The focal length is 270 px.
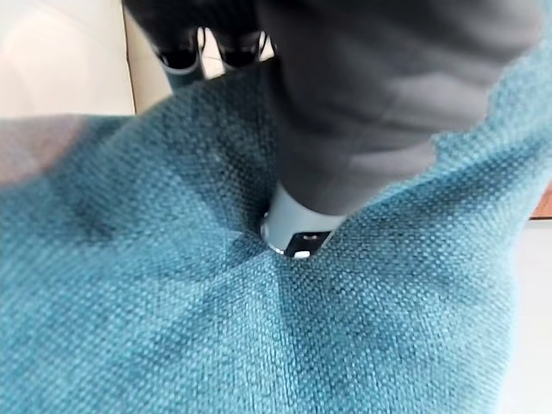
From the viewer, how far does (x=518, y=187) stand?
0.302 feet

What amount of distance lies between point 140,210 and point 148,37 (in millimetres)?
56

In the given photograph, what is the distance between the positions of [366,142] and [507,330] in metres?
0.096

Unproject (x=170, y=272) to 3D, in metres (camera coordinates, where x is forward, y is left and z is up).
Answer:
(0.096, 0.040, -0.018)

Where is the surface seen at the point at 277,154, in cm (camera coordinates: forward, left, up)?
(7.6, 0.1, 1.9)

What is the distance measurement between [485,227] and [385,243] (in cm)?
3.4

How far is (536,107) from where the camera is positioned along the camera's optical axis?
0.084 m

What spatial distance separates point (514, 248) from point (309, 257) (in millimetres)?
76

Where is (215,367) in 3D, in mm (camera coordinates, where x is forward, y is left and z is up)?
(92, 23, -50)

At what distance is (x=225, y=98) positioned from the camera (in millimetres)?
86

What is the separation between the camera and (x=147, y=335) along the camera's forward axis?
90mm

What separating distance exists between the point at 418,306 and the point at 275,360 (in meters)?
0.055

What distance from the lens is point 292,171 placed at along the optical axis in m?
0.073

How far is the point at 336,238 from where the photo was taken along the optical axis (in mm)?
108

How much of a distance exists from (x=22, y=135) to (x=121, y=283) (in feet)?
0.175

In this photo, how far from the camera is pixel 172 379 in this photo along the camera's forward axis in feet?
0.291

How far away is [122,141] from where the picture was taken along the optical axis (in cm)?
8.6

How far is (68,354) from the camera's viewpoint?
0.277ft
